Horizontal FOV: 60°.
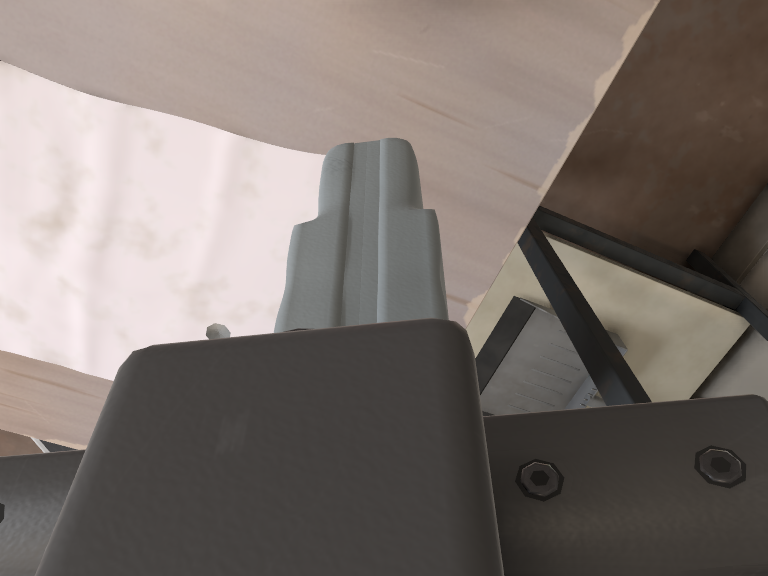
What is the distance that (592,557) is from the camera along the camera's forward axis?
6.1 centimetres

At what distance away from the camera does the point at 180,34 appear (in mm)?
404

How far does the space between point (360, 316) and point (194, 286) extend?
407mm

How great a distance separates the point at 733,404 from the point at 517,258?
3.432ft

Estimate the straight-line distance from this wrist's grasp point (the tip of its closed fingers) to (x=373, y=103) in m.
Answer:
0.292

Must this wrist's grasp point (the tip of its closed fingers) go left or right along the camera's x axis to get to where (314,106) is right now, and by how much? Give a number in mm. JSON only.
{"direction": "left", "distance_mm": 43}

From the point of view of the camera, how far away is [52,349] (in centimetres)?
50.8

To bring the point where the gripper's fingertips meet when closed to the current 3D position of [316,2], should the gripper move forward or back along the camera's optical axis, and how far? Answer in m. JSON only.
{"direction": "forward", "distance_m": 0.244}

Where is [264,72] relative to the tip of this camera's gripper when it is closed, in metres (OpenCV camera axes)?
(-0.074, -0.113, 0.262)

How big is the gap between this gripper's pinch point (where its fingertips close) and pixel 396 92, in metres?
0.292

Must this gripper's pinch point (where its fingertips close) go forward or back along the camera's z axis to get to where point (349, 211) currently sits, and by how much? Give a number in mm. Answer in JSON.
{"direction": "back", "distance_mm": 29}

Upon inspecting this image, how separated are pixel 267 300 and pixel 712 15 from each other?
3.379ft

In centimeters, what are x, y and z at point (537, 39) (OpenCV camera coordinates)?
(9.7, -15.7, 41.8)

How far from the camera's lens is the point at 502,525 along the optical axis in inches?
2.55

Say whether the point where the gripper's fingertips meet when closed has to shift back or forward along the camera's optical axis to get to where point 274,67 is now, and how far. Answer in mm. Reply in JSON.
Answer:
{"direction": "forward", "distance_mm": 260}

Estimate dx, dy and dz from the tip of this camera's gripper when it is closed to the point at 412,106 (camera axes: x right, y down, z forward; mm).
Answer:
(20, -96, 278)

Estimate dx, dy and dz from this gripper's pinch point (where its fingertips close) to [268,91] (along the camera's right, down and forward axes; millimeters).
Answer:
(-72, -103, 267)

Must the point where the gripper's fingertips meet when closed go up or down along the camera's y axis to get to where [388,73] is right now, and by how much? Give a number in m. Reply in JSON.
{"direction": "up", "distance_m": 0.114}

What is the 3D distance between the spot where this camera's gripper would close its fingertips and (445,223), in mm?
324

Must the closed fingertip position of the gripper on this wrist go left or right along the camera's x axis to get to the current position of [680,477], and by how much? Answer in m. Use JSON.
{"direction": "right", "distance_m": 0.031}
